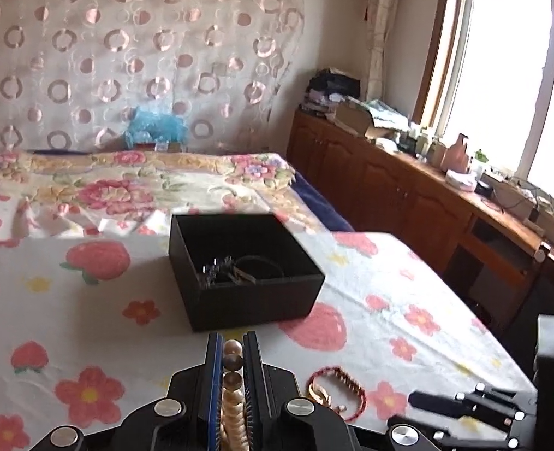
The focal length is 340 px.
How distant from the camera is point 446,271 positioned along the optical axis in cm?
138.8

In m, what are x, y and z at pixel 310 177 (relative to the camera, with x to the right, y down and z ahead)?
(0.232, -0.331, 2.299)

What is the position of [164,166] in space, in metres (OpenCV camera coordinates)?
(-0.468, -0.255, 1.345)

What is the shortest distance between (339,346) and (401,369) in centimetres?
7.4

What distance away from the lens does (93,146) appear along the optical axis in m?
1.87

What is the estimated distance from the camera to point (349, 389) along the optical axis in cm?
27.6

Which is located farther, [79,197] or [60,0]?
[60,0]

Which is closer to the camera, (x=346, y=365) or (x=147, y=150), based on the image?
(x=346, y=365)

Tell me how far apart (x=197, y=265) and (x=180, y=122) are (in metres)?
1.84

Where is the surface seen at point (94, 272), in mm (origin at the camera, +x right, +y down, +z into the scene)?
(-195, 48, 321)

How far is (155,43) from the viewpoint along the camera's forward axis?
5.743 ft

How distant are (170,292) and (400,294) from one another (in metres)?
0.30

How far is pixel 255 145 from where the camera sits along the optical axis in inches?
92.14

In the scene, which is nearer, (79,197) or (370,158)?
(79,197)

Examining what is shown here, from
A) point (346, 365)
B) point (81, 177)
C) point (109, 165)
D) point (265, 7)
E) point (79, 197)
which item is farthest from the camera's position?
point (265, 7)

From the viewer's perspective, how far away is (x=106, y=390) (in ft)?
0.69

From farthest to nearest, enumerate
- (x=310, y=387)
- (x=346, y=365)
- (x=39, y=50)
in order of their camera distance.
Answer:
(x=39, y=50) → (x=346, y=365) → (x=310, y=387)

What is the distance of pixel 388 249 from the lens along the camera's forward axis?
1.795ft

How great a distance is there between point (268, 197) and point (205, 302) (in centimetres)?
108.0

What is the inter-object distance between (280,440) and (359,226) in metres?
1.88

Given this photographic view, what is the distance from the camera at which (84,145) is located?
72.19 inches

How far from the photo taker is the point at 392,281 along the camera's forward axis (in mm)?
461

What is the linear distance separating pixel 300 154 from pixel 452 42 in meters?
1.36
